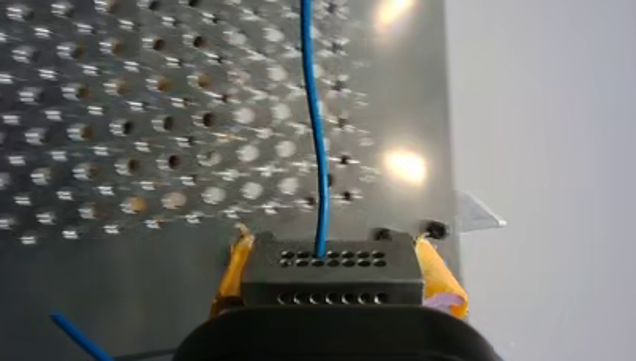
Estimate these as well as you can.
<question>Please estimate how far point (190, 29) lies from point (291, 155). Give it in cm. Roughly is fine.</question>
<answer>~8 centimeters</answer>
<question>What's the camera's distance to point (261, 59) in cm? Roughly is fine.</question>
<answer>It's roughly 25 centimeters from the lens.</answer>
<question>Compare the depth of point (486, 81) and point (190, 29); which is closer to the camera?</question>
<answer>Point (190, 29).</answer>
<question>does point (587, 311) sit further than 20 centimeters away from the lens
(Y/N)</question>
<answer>Y</answer>
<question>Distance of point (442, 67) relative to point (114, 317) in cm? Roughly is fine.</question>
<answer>approx 22 centimeters</answer>
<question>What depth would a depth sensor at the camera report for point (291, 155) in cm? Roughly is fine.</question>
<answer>Roughly 25 centimeters.</answer>
